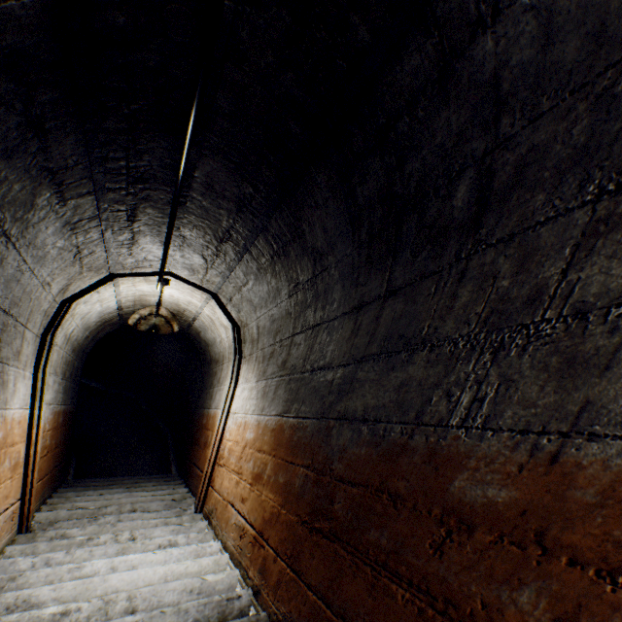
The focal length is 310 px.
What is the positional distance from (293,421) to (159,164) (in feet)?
5.41

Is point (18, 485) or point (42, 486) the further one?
point (42, 486)

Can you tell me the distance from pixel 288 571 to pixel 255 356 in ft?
5.27

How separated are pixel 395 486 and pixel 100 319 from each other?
12.6ft

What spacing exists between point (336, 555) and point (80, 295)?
2561 millimetres

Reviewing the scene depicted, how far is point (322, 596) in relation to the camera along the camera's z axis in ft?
4.79

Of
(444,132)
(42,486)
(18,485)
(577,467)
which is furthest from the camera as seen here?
(42,486)

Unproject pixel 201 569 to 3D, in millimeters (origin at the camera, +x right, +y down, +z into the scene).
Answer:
(-878, 2073, 2498)

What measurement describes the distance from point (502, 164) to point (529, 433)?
0.77 metres

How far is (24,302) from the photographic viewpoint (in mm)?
2000

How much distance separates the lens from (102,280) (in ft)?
8.25

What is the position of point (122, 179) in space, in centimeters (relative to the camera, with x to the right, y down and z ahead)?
(-97, -68, 160)

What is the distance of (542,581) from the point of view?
739 mm

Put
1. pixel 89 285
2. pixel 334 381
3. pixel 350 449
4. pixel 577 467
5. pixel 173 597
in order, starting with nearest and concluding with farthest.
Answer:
pixel 577 467
pixel 350 449
pixel 334 381
pixel 173 597
pixel 89 285

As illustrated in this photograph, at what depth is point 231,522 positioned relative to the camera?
2.74 m

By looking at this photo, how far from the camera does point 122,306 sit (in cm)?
368

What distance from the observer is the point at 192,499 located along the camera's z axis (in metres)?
4.17

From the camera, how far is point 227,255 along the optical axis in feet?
7.65

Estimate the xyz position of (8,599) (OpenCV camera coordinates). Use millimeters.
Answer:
(-1949, 1855, 2002)

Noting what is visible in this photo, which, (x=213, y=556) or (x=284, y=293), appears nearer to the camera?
(x=284, y=293)

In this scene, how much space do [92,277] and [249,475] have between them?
2.06 meters

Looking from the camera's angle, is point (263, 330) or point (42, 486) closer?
point (263, 330)

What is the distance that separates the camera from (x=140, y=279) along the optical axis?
3021 mm
